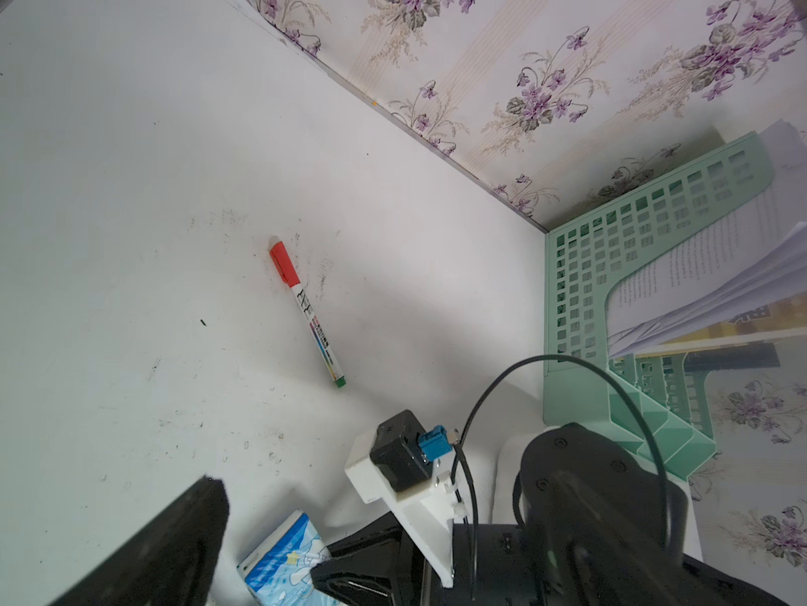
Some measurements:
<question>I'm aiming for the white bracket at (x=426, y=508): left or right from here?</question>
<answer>The side of the gripper that the white bracket at (x=426, y=508) is on is the right.</answer>
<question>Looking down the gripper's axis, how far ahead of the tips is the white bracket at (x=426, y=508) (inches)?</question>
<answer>Projected onto the approach axis, the distance from the fingertips to the white bracket at (x=426, y=508) comes to 2.5 inches.</answer>
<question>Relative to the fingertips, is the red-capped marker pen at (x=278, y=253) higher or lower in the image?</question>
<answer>The red-capped marker pen at (x=278, y=253) is higher in the image.</answer>
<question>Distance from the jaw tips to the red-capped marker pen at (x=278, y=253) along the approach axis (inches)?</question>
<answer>Looking down the gripper's axis, the fingertips are behind the red-capped marker pen at (x=278, y=253) by 9.6 inches.</answer>
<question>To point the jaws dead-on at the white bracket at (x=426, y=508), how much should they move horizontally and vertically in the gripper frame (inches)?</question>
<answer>The in-plane displacement from the gripper axis to the white bracket at (x=426, y=508) amounts to 0.9 inches right and 4.1 inches down.</answer>
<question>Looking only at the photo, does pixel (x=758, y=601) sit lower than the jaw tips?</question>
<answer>Yes.</answer>
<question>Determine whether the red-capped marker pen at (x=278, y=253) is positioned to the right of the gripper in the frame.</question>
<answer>No.</answer>
